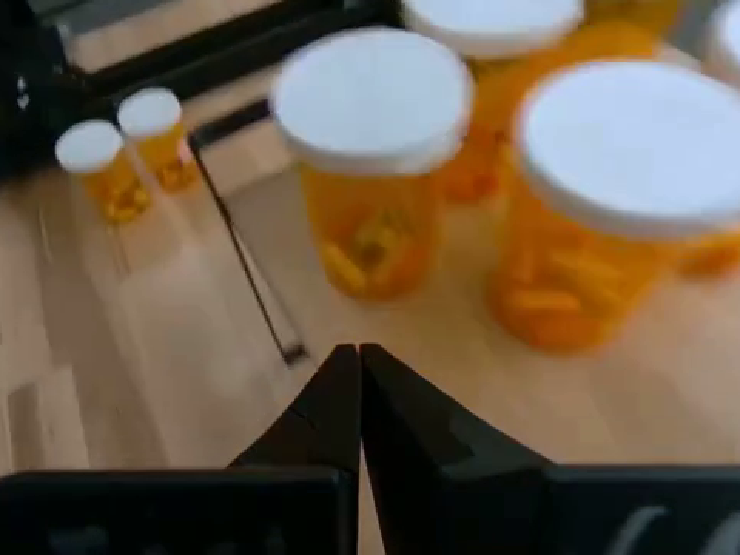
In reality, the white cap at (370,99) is 0.045 m wide.
